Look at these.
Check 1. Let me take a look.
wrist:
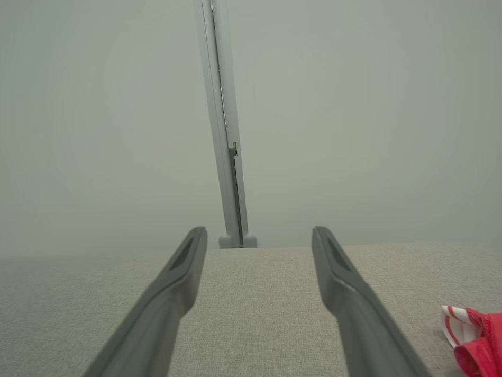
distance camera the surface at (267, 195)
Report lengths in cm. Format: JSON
{"answer_cm": 71.8}
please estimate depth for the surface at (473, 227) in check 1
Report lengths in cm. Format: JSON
{"answer_cm": 67.5}
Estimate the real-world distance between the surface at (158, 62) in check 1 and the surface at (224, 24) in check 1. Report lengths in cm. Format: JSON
{"answer_cm": 17.8}
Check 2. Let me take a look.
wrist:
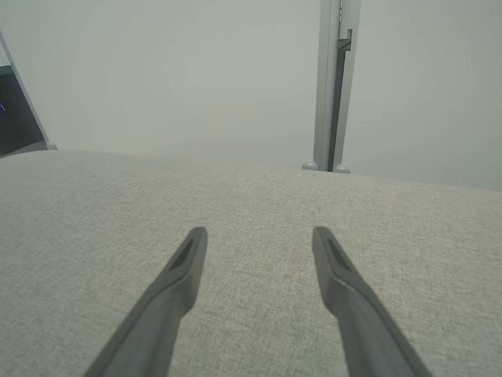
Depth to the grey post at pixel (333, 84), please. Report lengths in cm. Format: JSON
{"answer_cm": 54.8}
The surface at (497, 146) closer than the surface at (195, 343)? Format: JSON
{"answer": false}
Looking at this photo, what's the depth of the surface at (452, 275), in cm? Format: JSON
{"answer_cm": 13.9}
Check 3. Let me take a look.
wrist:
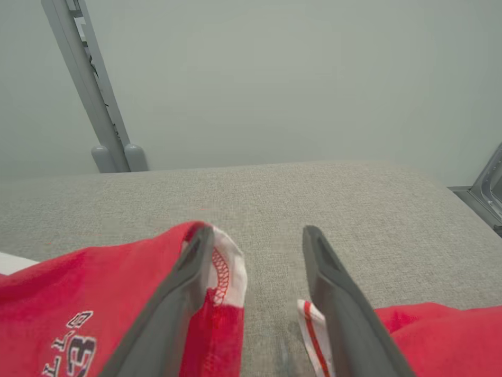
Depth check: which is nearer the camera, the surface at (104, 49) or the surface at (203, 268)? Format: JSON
{"answer": "surface at (203, 268)"}
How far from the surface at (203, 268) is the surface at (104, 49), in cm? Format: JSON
{"answer_cm": 53.5}
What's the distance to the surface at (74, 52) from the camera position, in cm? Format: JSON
{"answer_cm": 47.7}
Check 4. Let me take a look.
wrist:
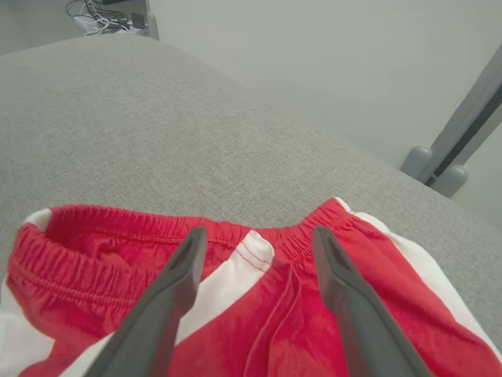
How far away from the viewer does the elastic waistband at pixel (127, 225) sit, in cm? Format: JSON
{"answer_cm": 15.1}
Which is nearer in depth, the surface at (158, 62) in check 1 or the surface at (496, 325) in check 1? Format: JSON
{"answer": "surface at (496, 325) in check 1"}
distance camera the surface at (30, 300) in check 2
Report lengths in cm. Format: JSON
{"answer_cm": 14.2}
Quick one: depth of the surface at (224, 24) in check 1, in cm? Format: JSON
{"answer_cm": 61.2}
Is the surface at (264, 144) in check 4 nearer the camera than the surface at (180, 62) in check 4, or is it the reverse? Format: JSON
{"answer": "surface at (264, 144) in check 4"}
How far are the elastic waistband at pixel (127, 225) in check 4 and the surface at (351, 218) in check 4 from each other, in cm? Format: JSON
{"answer_cm": 12.7}
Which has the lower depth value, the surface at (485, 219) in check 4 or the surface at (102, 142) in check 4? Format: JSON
{"answer": "surface at (102, 142) in check 4"}
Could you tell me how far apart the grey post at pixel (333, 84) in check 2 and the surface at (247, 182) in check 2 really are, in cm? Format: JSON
{"answer_cm": 38.6}
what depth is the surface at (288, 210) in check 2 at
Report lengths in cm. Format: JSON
{"answer_cm": 21.2}
